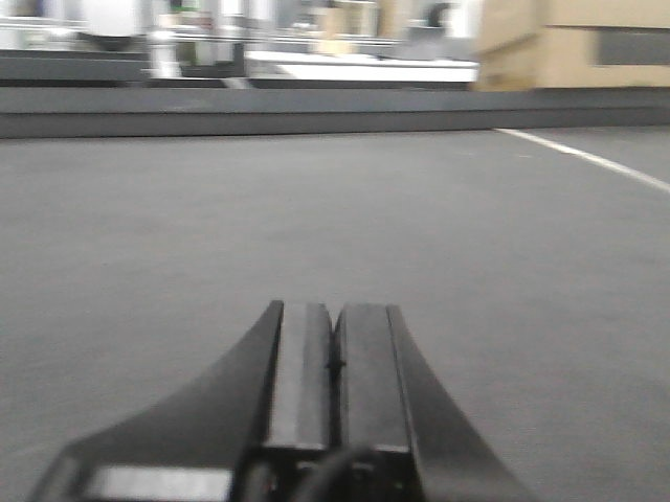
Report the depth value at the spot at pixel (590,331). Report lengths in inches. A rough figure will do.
16 inches
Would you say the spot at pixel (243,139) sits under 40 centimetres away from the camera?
nope
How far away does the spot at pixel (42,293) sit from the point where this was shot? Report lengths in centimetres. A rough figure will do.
43 centimetres
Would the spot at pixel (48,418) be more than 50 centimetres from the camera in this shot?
nope
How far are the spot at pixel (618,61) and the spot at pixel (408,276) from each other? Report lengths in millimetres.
1006 millimetres
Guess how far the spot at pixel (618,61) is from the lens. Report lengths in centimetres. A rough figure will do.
119 centimetres
